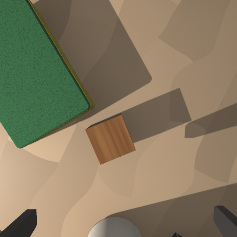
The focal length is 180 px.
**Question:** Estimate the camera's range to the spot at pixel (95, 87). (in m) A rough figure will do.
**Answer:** roughly 0.17 m

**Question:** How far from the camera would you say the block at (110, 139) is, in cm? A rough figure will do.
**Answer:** roughly 14 cm

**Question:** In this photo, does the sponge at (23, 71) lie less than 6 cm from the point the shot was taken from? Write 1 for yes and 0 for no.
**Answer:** 0

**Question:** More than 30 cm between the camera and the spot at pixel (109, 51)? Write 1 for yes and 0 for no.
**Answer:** 0

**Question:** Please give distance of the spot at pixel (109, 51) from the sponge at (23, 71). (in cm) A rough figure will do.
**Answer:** roughly 7 cm

